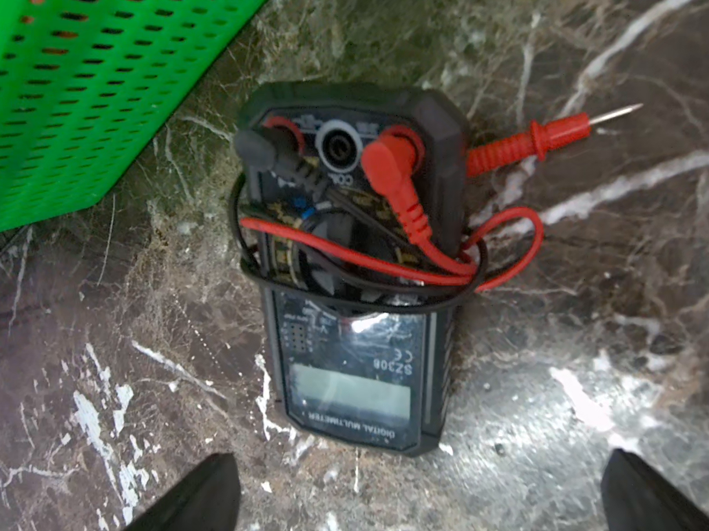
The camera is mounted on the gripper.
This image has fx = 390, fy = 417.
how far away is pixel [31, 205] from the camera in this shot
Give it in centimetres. Pixel [31, 205] sits 21.8 cm from the camera.
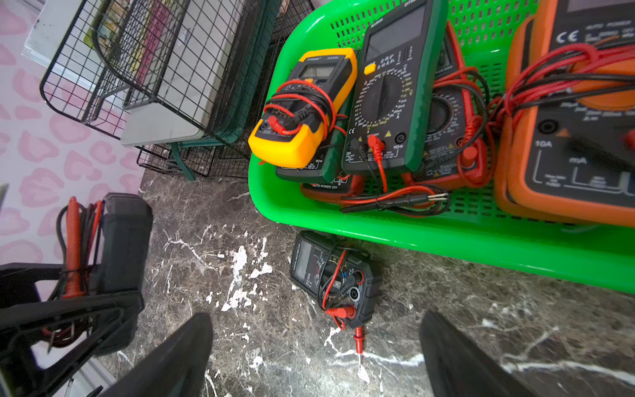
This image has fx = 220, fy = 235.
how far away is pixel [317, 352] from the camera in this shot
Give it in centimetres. Pixel [317, 352] sits 27.9 cm from the camera.
